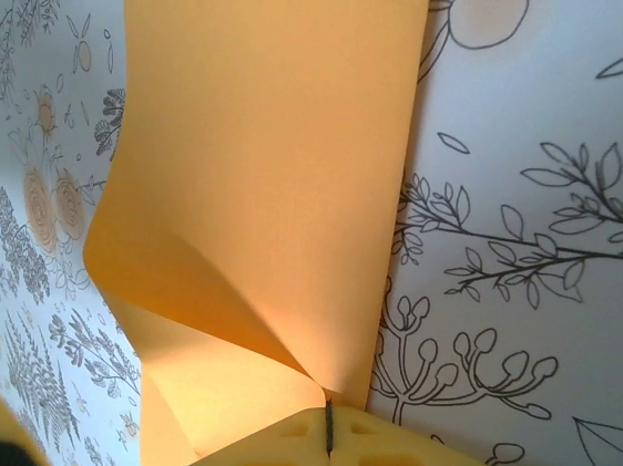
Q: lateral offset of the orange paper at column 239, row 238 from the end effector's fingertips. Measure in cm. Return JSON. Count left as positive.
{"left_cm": 2.0}

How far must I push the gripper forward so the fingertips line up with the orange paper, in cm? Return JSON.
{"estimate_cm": 2.4}

